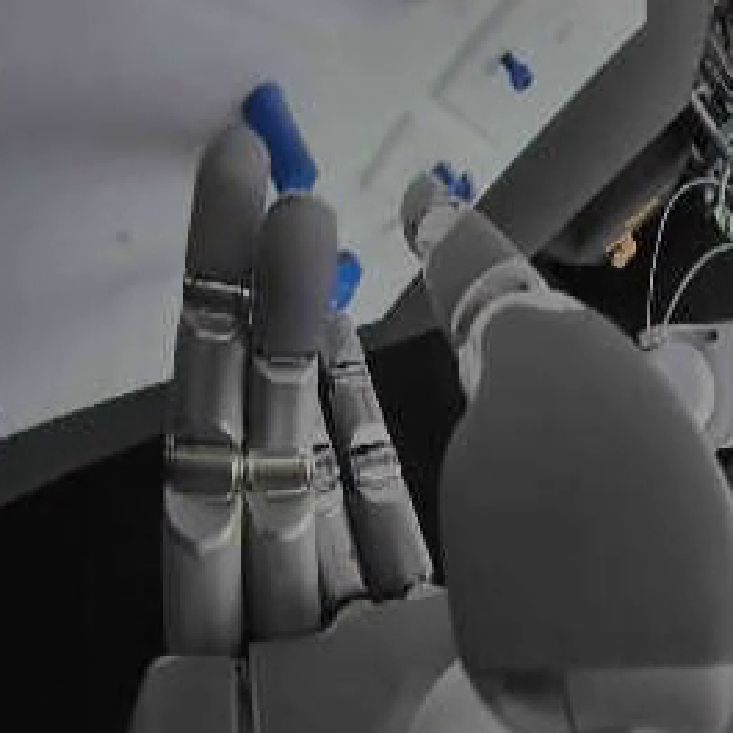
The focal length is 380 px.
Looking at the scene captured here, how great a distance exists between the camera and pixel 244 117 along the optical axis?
0.425ft

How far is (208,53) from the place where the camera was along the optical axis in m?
0.11

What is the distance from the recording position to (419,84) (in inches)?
7.10

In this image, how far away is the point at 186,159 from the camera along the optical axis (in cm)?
13.5

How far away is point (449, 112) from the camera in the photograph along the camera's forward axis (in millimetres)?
211

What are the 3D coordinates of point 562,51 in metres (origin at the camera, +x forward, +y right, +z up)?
(0.205, 0.132, 0.185)

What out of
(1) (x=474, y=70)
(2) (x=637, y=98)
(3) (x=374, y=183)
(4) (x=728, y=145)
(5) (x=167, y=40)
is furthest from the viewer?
(4) (x=728, y=145)

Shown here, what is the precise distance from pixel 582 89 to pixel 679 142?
119.8 centimetres

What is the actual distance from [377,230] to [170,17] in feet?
0.69

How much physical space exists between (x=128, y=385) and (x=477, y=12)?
0.928 feet

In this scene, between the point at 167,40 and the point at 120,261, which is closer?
the point at 167,40

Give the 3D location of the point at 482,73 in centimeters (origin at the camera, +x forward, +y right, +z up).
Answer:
(19.4, 6.5, 14.6)

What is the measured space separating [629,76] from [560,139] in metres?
0.10

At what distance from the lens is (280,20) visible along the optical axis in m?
0.11

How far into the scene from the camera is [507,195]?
39.4 centimetres

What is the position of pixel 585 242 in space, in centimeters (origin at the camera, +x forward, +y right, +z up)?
(123.8, 83.1, 39.8)

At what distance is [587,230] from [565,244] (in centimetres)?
11.2

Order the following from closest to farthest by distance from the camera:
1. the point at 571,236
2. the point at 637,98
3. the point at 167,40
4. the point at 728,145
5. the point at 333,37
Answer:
1. the point at 167,40
2. the point at 333,37
3. the point at 637,98
4. the point at 728,145
5. the point at 571,236

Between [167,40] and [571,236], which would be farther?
[571,236]

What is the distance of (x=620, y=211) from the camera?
1166 millimetres

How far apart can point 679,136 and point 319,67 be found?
4.801 ft

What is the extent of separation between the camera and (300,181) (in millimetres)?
123

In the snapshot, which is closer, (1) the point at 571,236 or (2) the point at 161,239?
(2) the point at 161,239
